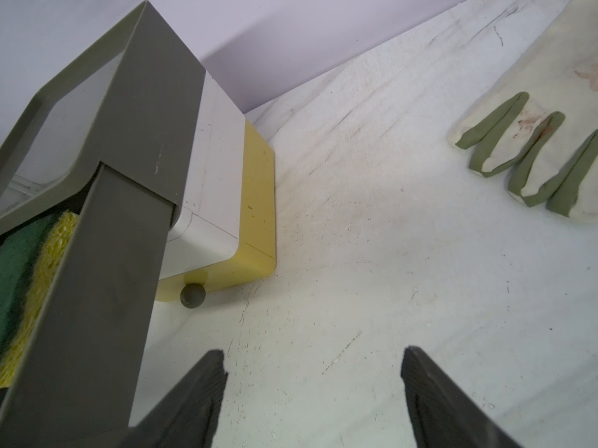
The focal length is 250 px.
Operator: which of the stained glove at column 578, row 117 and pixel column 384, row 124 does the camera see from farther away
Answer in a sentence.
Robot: Pixel column 384, row 124 is more distant.
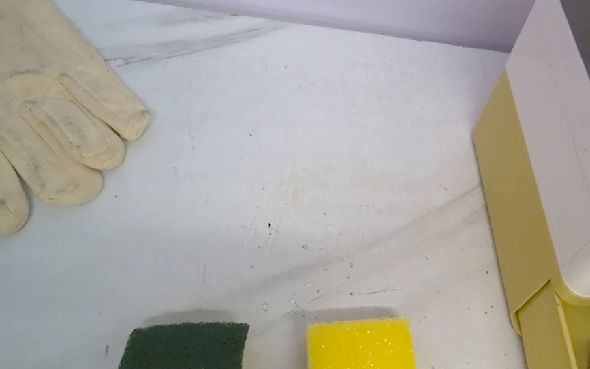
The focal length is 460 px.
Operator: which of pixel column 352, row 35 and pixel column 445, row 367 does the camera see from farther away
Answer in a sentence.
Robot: Pixel column 352, row 35 is more distant.
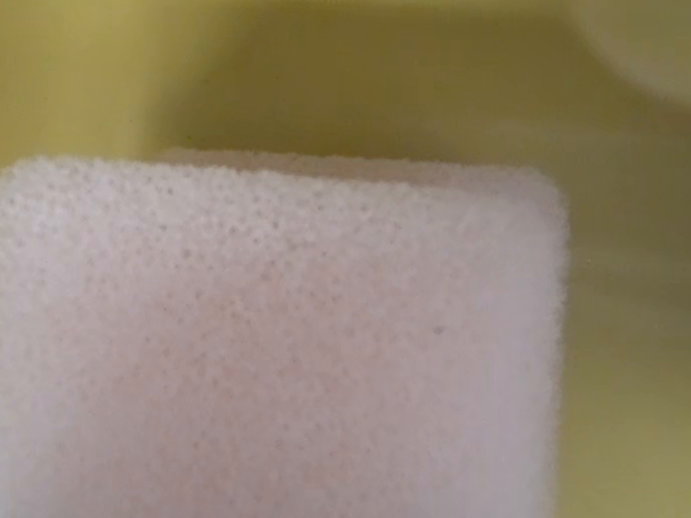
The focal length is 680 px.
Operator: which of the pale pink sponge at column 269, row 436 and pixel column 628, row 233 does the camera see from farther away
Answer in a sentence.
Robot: Pixel column 628, row 233 is more distant.
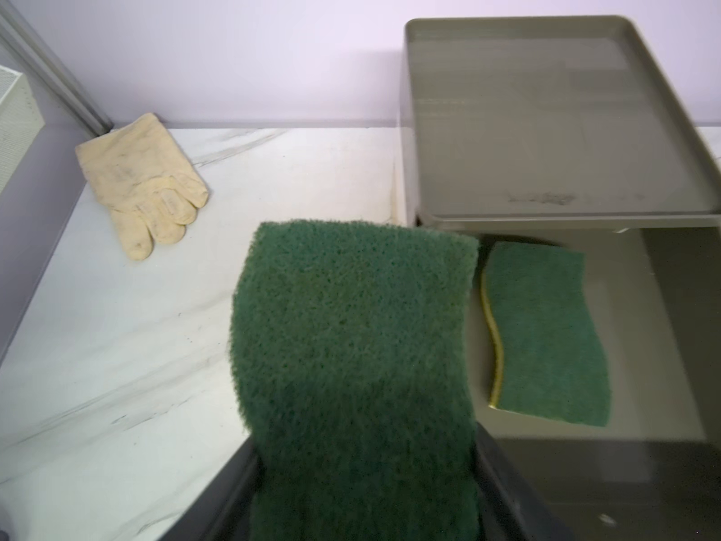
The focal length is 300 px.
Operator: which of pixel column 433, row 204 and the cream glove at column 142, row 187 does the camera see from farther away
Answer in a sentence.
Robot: The cream glove at column 142, row 187 is more distant.
